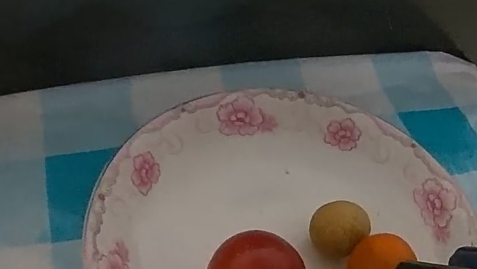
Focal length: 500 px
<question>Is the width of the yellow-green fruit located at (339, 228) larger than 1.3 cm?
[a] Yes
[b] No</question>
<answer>a</answer>
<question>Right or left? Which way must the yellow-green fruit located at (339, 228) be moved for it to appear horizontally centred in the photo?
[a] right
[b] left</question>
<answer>b</answer>
